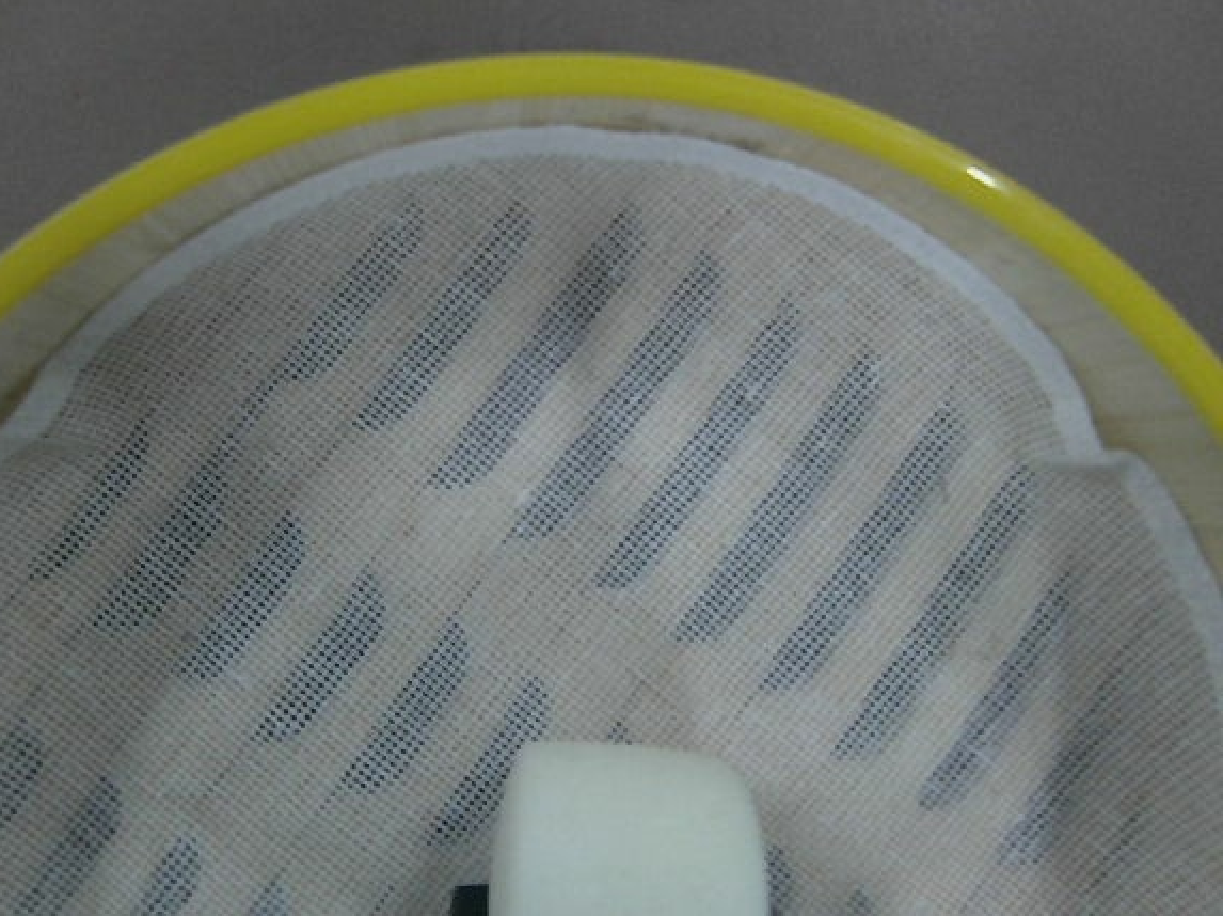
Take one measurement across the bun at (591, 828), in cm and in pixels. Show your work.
Real span ≈ 3.1 cm
Endpoints: (498, 828), (758, 828)
Apparent span = 758 - 498 = 260 px
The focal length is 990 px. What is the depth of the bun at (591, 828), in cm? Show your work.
Distance = focal length * real span / apparent span = 990 * 3.1 / 260 = 11.8 cm
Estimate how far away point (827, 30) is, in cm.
19.4
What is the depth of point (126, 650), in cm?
15.4
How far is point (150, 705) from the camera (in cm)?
15.5
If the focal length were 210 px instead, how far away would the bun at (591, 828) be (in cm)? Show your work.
Distance = focal length * real span / apparent span = 210 * 3.1 / 260 = 2.5 cm
